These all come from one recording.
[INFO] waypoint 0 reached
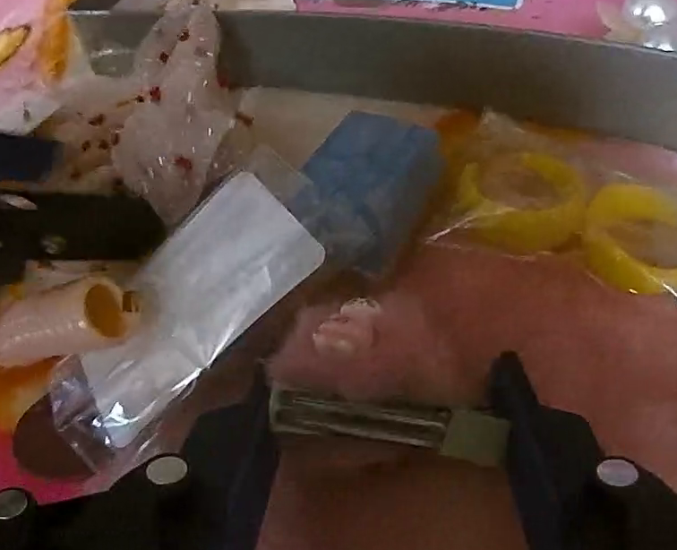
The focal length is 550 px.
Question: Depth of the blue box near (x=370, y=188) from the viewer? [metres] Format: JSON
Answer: {"answer_m": 0.137}

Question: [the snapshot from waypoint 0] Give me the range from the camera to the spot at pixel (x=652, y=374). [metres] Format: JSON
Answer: {"answer_m": 0.118}

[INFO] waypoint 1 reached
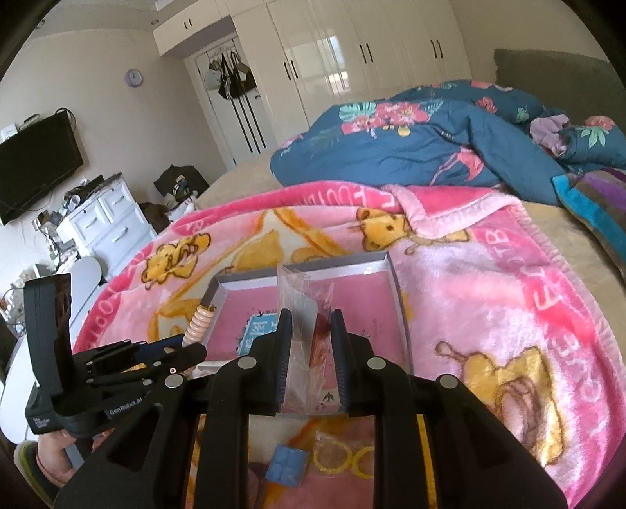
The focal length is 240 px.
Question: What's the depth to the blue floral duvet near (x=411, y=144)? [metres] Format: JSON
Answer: {"answer_m": 0.455}

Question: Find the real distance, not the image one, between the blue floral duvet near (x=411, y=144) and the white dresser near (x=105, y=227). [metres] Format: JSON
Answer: {"answer_m": 1.595}

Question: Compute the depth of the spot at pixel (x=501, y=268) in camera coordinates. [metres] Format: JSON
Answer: {"answer_m": 0.272}

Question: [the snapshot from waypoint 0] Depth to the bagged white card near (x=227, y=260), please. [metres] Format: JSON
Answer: {"answer_m": 0.129}

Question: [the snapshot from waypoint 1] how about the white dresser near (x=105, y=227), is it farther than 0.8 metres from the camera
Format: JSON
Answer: {"answer": true}

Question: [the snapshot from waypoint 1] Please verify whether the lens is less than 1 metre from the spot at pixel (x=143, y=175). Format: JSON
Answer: {"answer": false}

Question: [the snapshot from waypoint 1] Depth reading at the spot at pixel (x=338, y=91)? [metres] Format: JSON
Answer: {"answer_m": 2.050}

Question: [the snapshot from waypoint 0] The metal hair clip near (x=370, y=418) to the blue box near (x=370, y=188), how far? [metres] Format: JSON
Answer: {"answer_m": 0.061}

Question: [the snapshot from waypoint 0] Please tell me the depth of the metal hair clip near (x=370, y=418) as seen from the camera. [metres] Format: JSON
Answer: {"answer_m": 0.099}

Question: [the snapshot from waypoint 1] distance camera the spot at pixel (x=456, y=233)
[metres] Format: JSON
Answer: {"answer_m": 0.376}

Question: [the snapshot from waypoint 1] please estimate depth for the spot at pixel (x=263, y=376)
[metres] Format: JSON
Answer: {"answer_m": 0.073}

